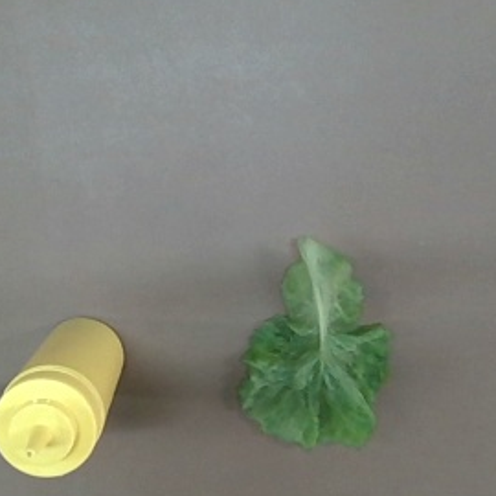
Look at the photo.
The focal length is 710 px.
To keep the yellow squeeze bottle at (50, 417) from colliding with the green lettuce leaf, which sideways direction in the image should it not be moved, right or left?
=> right
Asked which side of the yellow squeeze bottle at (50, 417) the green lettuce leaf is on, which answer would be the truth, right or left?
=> right
